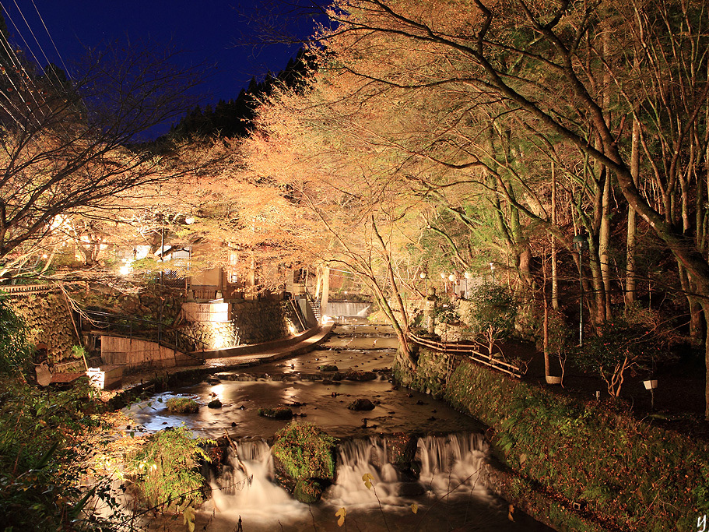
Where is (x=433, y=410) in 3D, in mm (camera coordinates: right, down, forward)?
(2225, 4084, 13017)

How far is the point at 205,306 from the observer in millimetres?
19809

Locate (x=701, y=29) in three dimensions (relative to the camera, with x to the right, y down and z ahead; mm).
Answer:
(7079, -4810, 9211)

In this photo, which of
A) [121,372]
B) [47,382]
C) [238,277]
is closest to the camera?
[47,382]

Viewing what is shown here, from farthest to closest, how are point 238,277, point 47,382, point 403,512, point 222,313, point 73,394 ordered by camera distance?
point 238,277, point 222,313, point 47,382, point 403,512, point 73,394

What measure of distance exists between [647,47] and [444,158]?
637cm

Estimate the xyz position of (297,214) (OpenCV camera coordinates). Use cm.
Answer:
(-242, -220, 1996)

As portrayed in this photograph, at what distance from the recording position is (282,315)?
25952mm

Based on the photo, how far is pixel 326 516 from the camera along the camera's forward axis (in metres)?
8.53

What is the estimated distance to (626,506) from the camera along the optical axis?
6551 millimetres

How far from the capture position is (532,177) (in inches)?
638

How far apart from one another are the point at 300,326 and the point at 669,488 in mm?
23996

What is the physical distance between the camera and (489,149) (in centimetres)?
1456

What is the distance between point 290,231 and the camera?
20.9 m

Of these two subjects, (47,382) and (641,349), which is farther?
(47,382)

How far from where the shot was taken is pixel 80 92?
7416mm

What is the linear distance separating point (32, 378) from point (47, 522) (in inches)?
322

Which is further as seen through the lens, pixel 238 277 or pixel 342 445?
pixel 238 277

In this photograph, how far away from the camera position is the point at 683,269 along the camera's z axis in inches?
286

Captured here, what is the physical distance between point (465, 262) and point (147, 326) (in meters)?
15.0

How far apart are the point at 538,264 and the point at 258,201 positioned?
12.6 metres

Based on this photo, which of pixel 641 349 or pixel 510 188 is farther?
pixel 510 188

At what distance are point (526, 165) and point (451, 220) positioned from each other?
10767 mm
